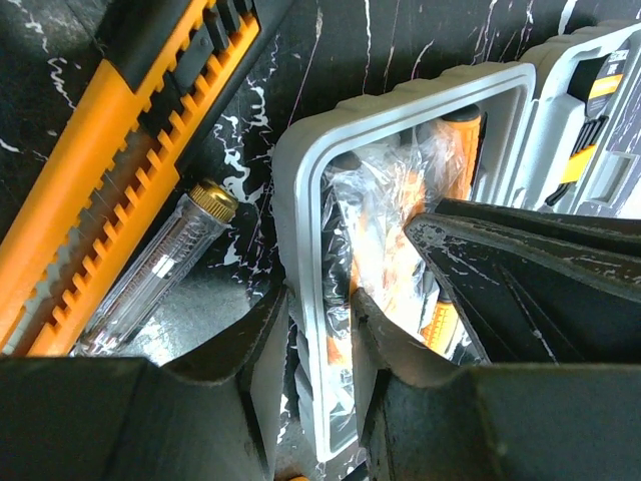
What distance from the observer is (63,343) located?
3.85 inches

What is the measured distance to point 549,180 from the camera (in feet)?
0.773

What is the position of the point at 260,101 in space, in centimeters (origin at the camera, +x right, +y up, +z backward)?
(-1.8, 4.1, -11.3)

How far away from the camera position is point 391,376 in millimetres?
66

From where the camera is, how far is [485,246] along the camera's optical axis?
13.0 centimetres

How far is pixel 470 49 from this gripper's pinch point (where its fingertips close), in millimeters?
118

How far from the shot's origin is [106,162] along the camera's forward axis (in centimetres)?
8.1

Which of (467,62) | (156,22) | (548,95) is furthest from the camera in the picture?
(548,95)

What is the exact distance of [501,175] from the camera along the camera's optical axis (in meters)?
0.181

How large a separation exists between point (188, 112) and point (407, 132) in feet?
0.237

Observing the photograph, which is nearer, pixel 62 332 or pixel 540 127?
pixel 62 332

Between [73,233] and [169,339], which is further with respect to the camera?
[169,339]

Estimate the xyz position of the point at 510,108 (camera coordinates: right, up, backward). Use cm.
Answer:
(7.8, 5.6, -16.0)

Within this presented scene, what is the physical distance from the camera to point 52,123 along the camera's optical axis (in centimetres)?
8.4

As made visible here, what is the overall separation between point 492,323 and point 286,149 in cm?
9.4

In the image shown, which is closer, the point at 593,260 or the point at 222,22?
the point at 222,22

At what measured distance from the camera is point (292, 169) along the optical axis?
10.6 centimetres

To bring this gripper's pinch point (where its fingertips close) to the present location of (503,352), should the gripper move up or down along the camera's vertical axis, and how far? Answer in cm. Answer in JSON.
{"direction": "down", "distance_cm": 1.9}

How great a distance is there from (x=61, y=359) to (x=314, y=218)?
8.7 cm

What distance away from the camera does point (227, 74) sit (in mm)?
86

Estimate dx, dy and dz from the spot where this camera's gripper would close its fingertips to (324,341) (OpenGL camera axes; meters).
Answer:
(0.003, -0.019, -0.003)

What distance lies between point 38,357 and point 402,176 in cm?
11.8

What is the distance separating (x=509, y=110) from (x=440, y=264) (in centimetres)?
7.2

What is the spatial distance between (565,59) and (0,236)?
0.222 meters

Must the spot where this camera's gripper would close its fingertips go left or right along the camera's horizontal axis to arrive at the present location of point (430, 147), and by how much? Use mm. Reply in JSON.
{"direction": "right", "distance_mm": 40}

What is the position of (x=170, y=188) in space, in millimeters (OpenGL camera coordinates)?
(-37, 13, -94)

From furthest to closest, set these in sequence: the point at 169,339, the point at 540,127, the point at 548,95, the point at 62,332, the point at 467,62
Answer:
1. the point at 540,127
2. the point at 548,95
3. the point at 467,62
4. the point at 169,339
5. the point at 62,332
